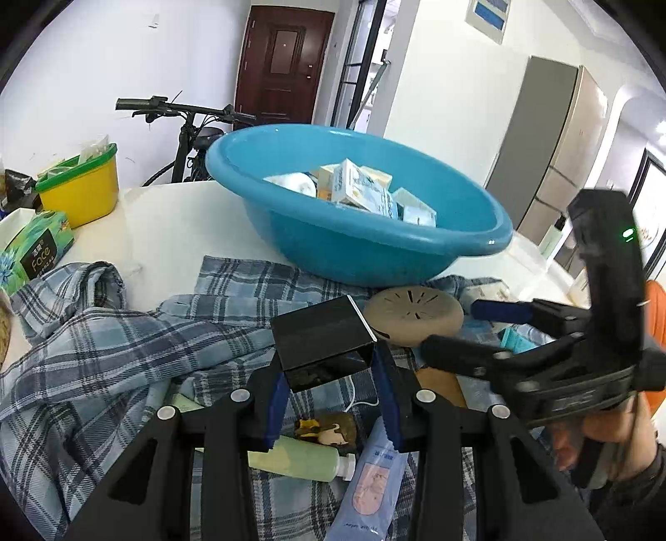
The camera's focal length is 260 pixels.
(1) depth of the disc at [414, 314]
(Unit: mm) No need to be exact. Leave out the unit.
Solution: 181
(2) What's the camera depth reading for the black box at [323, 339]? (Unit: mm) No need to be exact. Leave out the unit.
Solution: 106
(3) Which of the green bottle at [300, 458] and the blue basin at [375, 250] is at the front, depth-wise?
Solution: green bottle
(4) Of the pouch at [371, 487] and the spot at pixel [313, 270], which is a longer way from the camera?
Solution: spot at pixel [313, 270]
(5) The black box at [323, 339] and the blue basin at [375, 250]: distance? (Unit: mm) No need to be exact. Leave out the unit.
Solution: 88
